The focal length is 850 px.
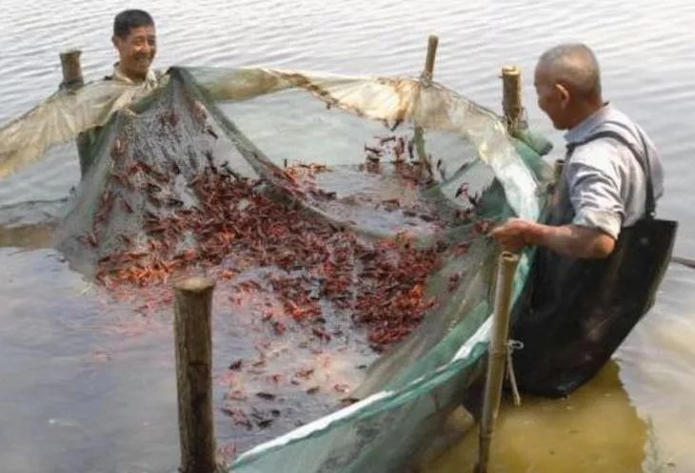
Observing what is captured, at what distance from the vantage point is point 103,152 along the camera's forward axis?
686 cm

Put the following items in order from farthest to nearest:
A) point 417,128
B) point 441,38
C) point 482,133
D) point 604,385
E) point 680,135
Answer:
1. point 441,38
2. point 680,135
3. point 417,128
4. point 482,133
5. point 604,385

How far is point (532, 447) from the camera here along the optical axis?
4.70 metres

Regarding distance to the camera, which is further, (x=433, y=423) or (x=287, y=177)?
(x=287, y=177)

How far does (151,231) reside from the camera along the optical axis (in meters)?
6.77

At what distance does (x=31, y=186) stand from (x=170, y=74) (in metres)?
2.85

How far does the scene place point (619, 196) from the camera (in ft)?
13.2

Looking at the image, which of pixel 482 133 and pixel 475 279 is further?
pixel 482 133

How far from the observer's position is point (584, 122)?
428 centimetres

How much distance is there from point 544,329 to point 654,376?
1.14 m

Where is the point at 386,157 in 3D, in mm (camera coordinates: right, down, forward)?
(370, -753, 8188)

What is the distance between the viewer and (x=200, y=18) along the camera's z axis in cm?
1587

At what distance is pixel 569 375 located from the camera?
16.1 feet

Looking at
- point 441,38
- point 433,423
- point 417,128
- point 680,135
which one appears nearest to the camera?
point 433,423

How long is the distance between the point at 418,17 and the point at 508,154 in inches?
404

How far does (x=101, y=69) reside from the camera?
1296cm

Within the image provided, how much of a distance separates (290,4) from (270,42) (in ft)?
9.87

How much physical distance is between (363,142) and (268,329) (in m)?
2.77

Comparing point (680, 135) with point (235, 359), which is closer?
point (235, 359)

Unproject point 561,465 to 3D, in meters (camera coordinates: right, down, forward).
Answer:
(1.14, 1.22, 4.55)

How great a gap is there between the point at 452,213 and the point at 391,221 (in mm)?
577

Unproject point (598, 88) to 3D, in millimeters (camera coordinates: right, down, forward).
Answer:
(1241, -732, 4223)

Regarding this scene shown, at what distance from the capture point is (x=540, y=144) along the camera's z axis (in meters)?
6.38
